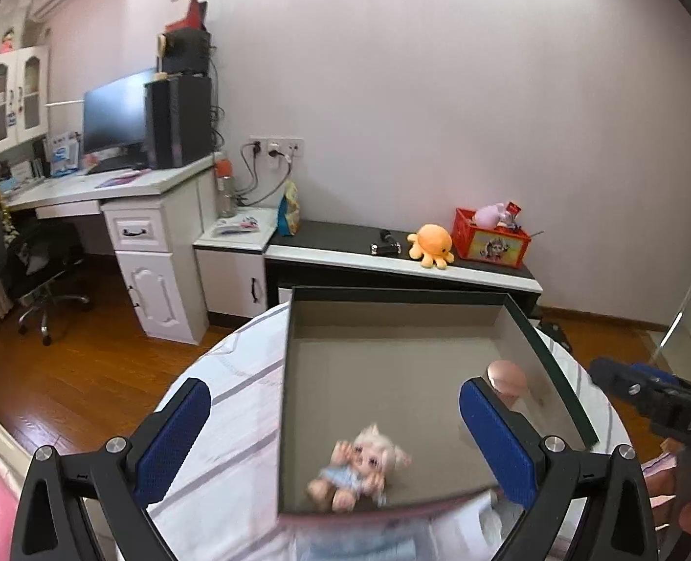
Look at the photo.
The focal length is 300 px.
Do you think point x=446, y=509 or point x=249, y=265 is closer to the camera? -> point x=446, y=509
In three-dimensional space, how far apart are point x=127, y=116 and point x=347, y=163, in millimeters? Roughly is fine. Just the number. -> 1087
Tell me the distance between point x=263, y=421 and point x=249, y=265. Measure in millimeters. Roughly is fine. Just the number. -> 950
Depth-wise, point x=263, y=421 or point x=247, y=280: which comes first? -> point x=263, y=421
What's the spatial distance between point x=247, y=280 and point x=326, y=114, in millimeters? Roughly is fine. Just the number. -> 780
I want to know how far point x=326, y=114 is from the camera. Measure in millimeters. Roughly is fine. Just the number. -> 1148
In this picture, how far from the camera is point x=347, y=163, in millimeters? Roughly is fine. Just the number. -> 1265
